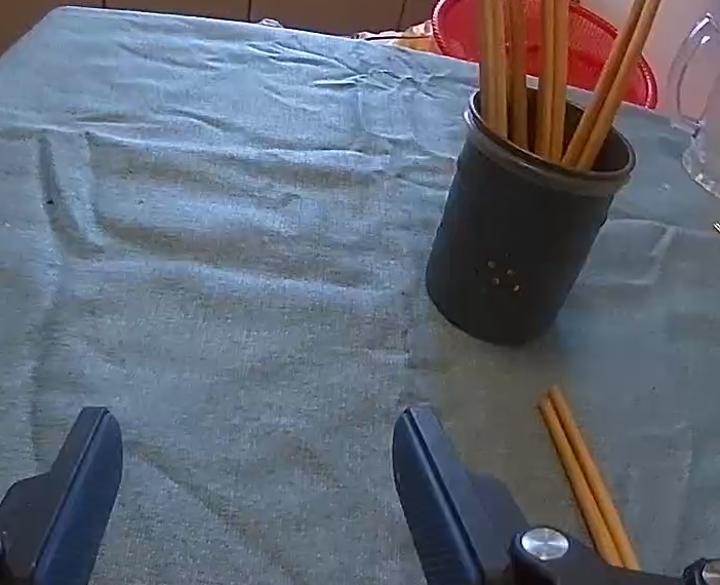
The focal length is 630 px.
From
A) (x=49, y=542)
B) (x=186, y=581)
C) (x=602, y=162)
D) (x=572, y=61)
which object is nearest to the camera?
(x=49, y=542)

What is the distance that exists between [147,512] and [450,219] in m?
0.184

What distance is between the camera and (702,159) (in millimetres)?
494

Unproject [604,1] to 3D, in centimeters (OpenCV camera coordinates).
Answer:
(49.5, -54.7, 106.8)

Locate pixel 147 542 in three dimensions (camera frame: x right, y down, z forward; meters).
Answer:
(-0.071, 0.089, 0.199)

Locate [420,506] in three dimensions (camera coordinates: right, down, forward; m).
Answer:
(0.011, 0.037, 0.106)

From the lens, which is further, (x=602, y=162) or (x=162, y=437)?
(x=602, y=162)

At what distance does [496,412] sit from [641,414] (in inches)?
3.31

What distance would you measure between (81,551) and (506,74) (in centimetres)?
25.9

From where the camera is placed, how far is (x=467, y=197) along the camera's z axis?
0.276m

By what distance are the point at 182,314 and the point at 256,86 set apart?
230mm

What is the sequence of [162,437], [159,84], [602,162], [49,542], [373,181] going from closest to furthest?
[49,542]
[162,437]
[602,162]
[373,181]
[159,84]

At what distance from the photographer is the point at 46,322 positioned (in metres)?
0.254

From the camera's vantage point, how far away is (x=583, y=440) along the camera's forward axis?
0.270m

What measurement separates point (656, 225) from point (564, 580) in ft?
1.326

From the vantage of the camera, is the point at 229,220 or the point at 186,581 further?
the point at 229,220

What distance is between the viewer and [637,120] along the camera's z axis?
560 millimetres

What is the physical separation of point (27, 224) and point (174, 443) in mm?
151

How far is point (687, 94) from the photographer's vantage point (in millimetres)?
499

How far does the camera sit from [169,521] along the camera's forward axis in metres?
0.207

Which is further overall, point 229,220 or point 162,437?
point 229,220

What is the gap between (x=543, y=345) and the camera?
315 mm

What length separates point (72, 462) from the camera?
97mm
